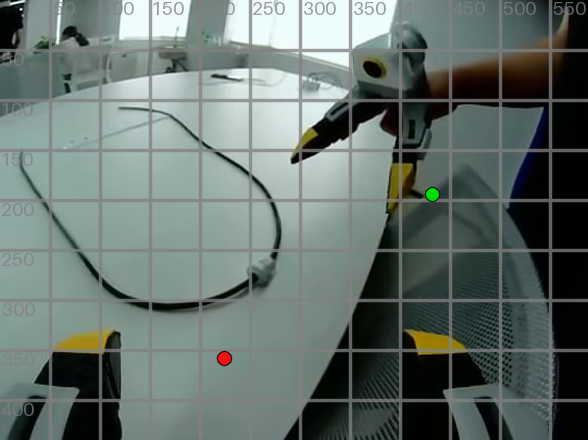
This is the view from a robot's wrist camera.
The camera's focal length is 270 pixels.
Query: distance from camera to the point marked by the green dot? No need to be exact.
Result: Approximately 37 cm
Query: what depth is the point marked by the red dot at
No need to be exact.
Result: Approximately 20 cm
